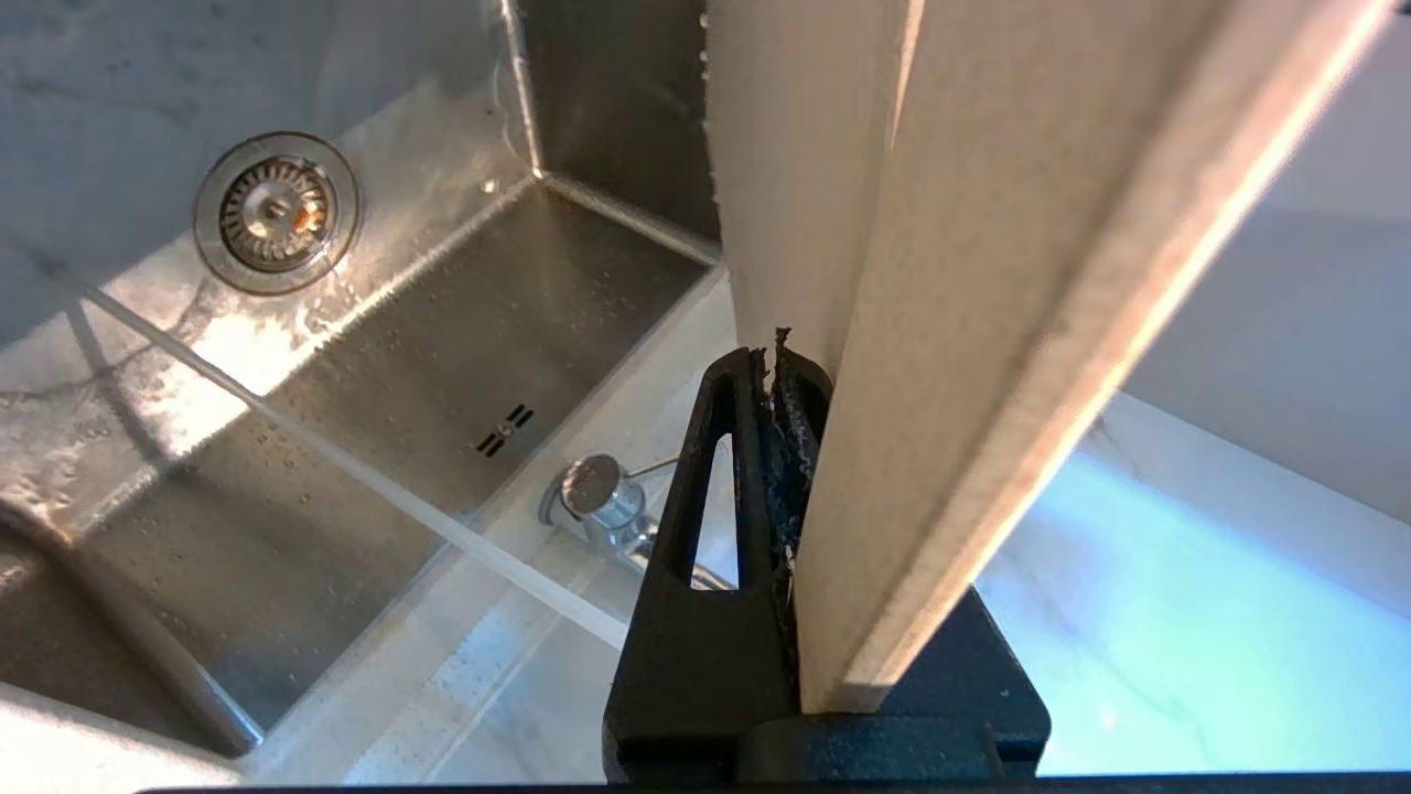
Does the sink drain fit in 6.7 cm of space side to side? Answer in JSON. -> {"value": false}
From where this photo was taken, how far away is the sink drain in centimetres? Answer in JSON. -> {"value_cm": 47.6}
